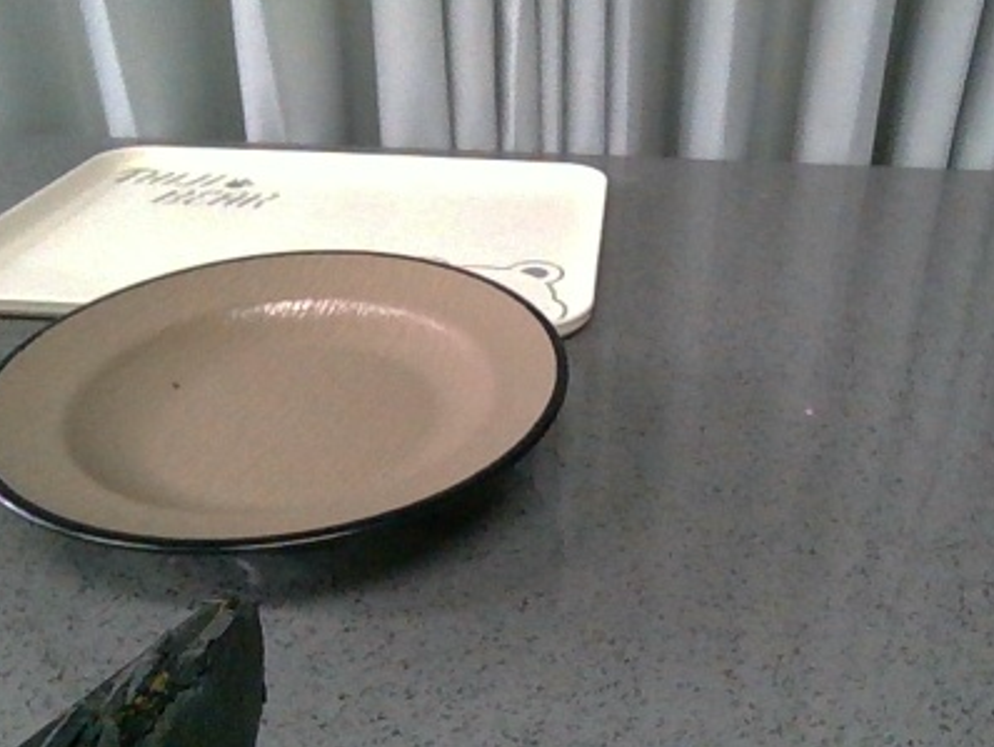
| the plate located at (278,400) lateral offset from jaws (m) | left: 0.130 |
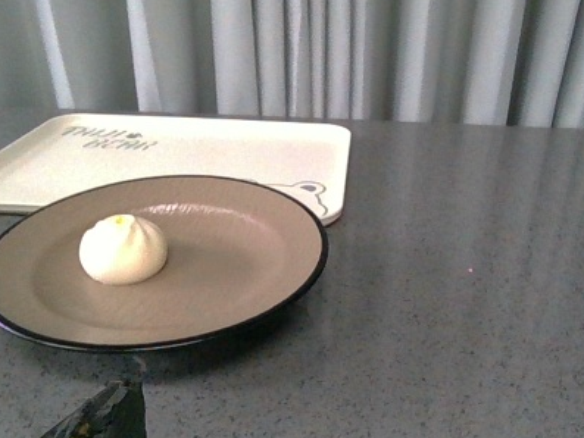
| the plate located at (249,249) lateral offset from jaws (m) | left: 0.063 |
